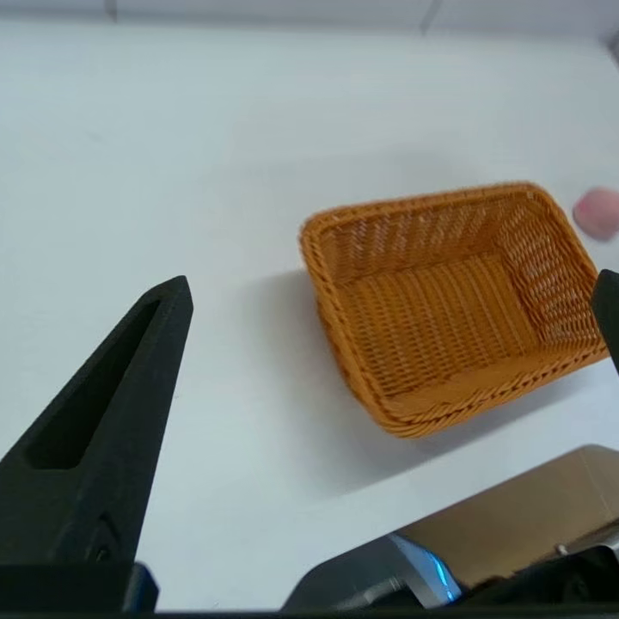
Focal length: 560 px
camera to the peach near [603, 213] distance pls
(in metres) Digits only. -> 0.704
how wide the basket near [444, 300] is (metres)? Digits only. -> 0.197
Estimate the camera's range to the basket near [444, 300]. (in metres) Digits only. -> 0.578
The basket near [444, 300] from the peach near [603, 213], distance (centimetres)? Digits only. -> 27.9
